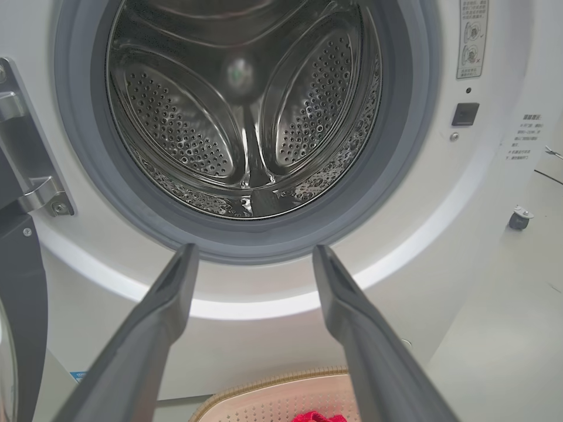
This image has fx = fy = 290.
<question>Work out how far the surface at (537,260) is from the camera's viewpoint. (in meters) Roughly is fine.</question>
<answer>0.81 m.</answer>
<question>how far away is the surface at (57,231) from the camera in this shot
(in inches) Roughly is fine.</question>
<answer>Somewhere near 11 in.</answer>
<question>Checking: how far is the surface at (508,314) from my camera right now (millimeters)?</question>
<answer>657 mm, roughly.</answer>
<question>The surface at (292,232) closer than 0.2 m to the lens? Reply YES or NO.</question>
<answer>NO</answer>
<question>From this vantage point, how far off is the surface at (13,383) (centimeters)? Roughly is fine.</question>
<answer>It's 14 cm away.</answer>
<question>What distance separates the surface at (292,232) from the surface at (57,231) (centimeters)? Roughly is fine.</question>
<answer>They're about 24 cm apart.</answer>
